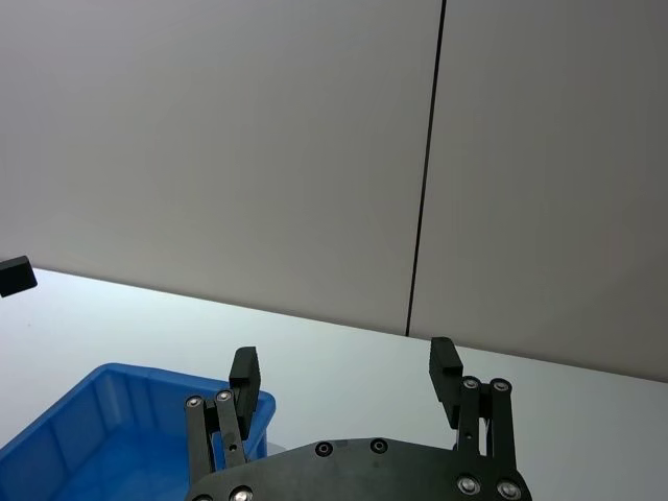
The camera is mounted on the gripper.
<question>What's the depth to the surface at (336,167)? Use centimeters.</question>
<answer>About 51.6cm.</answer>
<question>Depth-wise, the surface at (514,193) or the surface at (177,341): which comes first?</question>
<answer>The surface at (514,193).</answer>
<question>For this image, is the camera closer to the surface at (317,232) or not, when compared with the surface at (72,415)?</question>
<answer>No.</answer>
